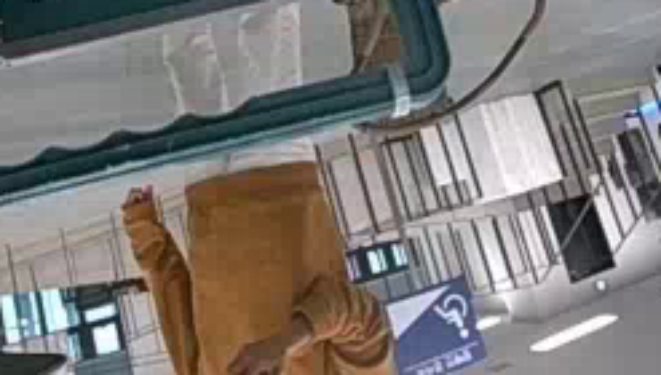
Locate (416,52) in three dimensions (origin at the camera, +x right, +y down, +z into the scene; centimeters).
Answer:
(2.7, -4.3, 18.0)

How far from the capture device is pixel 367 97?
6.89 inches

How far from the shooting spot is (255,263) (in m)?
1.508

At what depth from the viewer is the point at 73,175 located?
16.5 centimetres

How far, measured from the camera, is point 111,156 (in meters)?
0.165

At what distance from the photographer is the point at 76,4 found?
324mm

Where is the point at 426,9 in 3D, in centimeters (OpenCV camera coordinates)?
(3.1, -5.7, 18.0)

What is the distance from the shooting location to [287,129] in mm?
172

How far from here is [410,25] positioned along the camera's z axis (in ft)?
0.596

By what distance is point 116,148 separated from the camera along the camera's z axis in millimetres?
165

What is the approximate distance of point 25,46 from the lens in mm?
320
